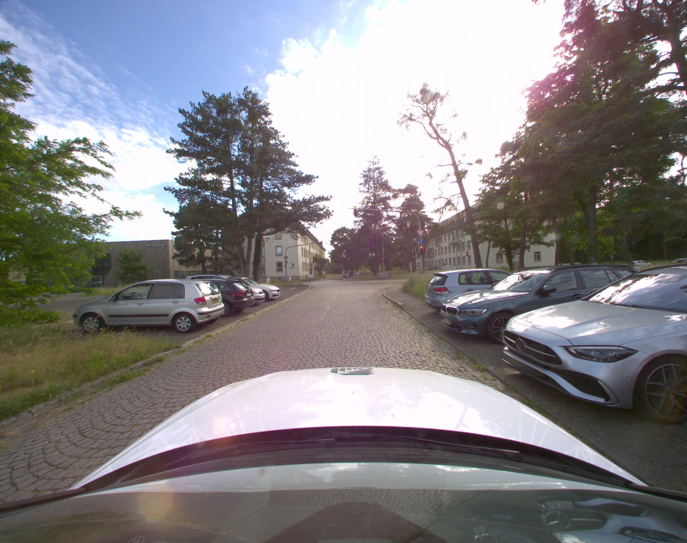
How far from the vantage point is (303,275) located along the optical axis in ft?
199

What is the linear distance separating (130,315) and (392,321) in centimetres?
740

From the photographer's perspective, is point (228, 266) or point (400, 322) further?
point (228, 266)

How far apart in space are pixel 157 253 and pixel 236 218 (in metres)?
45.8

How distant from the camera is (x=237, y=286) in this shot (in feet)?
33.6

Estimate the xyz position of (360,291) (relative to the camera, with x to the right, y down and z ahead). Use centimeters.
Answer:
(94, 162, 1972)

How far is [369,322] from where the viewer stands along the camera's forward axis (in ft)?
24.6

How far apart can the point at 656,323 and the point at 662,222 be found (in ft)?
25.7

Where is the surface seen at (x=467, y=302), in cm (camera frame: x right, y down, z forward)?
(256, 70, 554)

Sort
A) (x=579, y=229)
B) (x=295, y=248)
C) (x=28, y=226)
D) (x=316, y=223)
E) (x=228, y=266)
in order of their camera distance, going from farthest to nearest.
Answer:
1. (x=295, y=248)
2. (x=228, y=266)
3. (x=316, y=223)
4. (x=579, y=229)
5. (x=28, y=226)

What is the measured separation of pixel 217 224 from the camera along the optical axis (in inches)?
909

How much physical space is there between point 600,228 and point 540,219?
165 centimetres

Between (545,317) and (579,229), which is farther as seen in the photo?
(579,229)

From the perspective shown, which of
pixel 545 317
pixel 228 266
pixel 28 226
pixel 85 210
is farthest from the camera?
pixel 228 266

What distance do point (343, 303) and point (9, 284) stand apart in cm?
1080

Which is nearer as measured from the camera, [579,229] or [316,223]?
[579,229]

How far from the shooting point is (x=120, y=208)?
9105 mm

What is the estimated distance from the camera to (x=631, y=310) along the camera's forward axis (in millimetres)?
3046

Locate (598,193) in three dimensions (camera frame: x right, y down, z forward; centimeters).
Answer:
(2014, -611, 2073)

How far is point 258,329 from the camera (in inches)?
290

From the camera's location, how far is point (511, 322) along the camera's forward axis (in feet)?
12.1

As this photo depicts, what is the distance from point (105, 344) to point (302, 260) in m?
56.4

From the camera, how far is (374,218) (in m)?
47.6
